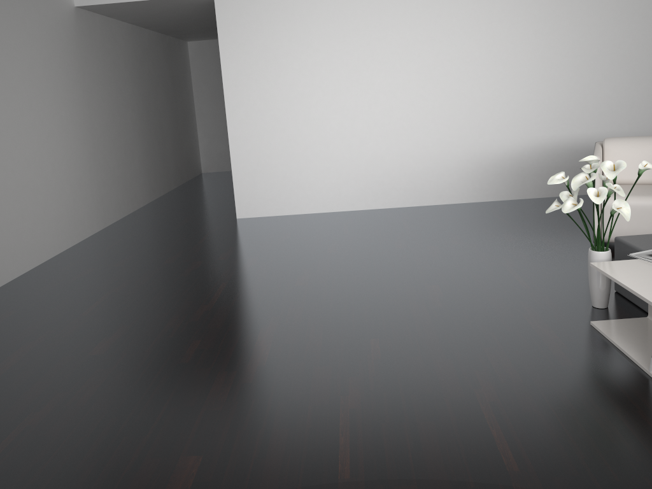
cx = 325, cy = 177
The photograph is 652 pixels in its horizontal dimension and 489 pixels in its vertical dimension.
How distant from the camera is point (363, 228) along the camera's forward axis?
502cm

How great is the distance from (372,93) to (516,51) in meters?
1.45

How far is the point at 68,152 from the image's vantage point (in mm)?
5256

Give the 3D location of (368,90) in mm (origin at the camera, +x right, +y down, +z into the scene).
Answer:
(423, -864, 5602)

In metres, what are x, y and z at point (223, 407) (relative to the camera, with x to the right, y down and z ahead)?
(-0.42, 0.93, 2.26)

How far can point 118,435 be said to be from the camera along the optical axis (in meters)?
2.13

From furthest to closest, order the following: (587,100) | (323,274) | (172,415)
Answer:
(587,100) → (323,274) → (172,415)

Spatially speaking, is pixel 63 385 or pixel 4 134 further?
pixel 4 134

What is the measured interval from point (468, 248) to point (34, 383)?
9.52 ft

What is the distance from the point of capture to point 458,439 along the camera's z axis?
194 centimetres

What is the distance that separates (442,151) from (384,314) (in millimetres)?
2911

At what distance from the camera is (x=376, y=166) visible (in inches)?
225

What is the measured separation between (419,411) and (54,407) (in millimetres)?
1526

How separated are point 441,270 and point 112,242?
3157mm

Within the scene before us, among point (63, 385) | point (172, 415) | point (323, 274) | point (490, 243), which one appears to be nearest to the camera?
point (172, 415)

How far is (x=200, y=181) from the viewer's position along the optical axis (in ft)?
28.9

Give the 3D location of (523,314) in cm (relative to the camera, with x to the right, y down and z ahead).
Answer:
(103, 72, 292)

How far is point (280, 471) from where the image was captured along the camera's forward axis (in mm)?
1851

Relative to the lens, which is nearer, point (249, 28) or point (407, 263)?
point (407, 263)

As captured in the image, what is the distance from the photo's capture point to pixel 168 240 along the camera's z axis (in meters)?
5.14

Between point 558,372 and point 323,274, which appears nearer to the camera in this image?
point 558,372

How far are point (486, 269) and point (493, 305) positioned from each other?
2.08 feet

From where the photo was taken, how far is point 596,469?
5.72 feet
